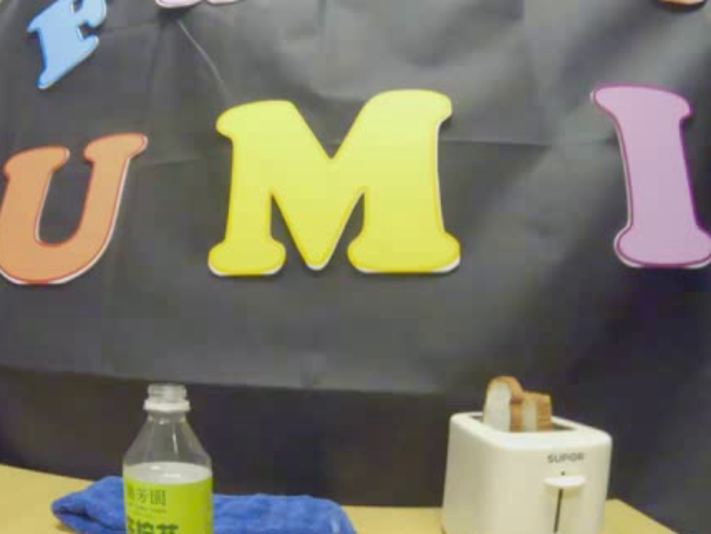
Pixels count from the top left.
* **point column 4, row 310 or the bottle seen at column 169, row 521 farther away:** point column 4, row 310
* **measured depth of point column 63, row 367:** 76.4 centimeters
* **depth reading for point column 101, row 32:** 101.8 centimeters
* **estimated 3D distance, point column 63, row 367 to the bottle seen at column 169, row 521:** 60.0 centimeters
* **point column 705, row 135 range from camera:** 64.5 centimeters
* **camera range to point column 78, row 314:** 78.7 centimeters
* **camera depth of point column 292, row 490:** 67.5 centimeters
